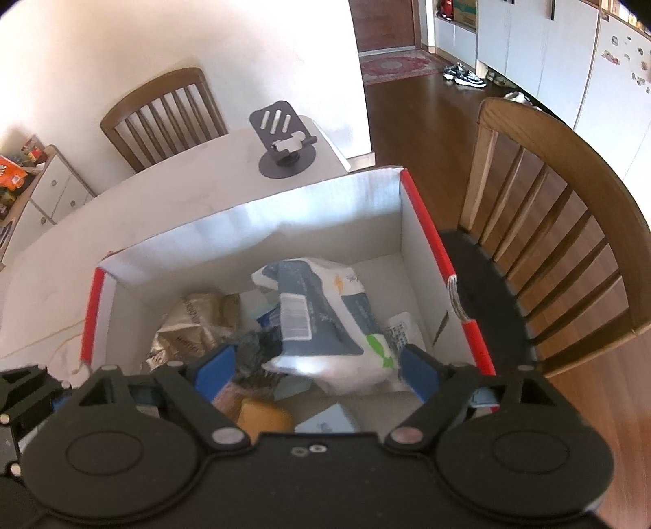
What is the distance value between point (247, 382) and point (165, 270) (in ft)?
0.40

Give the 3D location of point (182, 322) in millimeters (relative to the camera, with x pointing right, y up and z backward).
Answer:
(-118, -34, -223)

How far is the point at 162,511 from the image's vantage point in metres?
0.03

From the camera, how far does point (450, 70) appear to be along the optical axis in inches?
73.29

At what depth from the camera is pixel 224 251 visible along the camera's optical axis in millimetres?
236

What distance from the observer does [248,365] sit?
0.19 metres

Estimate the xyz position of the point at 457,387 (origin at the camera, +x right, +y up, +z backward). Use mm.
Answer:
(37, -30, -77)

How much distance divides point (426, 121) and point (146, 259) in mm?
1796

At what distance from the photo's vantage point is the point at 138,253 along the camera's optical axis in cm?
21.3

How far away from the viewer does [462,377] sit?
0.08 metres

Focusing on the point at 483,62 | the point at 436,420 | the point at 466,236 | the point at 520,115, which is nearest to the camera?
the point at 436,420

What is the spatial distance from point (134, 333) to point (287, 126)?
0.28 meters

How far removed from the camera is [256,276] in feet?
0.71

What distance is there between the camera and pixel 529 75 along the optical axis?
4.506ft

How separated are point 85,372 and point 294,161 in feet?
1.14

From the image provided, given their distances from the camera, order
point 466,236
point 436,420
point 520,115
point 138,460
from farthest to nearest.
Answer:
point 466,236 → point 520,115 → point 436,420 → point 138,460

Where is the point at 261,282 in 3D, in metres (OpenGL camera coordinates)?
(-0.048, -0.001, -0.213)

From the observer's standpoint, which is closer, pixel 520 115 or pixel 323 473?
pixel 323 473

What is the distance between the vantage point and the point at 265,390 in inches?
7.82

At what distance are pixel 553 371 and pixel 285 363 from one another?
0.48 m

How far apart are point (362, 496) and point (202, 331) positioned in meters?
0.20

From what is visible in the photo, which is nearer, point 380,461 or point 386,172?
point 380,461
